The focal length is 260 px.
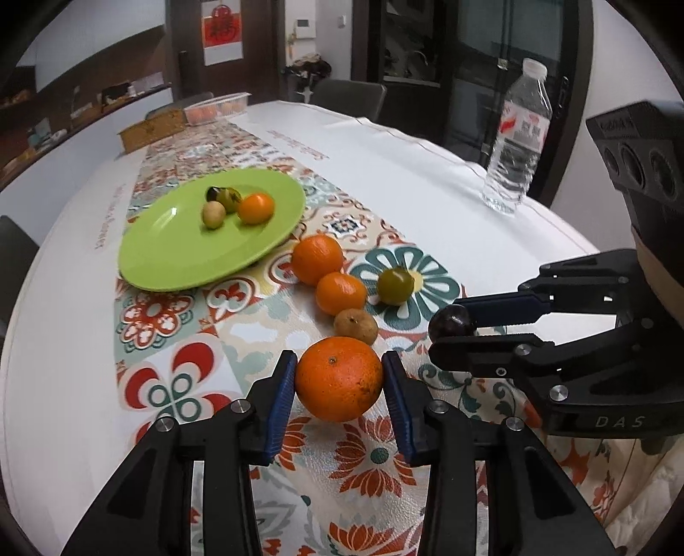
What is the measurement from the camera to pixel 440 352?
0.396 feet

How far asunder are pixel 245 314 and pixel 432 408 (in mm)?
153

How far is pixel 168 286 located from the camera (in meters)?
0.179

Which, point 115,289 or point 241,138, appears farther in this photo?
point 241,138

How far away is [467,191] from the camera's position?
0.337 metres

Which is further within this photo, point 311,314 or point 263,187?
point 263,187

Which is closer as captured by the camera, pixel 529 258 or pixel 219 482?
pixel 219 482

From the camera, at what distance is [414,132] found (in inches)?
83.36

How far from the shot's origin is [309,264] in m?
0.184

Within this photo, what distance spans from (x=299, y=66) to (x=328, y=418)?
2345mm

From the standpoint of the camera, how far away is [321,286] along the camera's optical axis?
175mm

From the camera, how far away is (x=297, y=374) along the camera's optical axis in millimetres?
115

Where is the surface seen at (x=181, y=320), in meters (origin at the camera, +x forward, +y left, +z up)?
(0.183, 0.127, -0.024)

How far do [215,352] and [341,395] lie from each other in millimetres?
109

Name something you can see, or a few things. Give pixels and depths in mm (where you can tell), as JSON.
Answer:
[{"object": "green-brown tomato", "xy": [396, 285], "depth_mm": 183}, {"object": "clear plastic water bottle", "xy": [517, 141]}, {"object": "patterned floral table runner", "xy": [171, 385], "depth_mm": 147}, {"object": "round lime-green plate", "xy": [171, 252], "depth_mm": 230}, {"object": "small tan fruit", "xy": [356, 326], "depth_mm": 156}, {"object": "large round orange", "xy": [339, 379], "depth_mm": 105}]

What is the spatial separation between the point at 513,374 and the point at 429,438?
4.7 centimetres

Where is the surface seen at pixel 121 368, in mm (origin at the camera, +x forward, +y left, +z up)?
(150, 175, -62)

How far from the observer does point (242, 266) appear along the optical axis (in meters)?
0.195
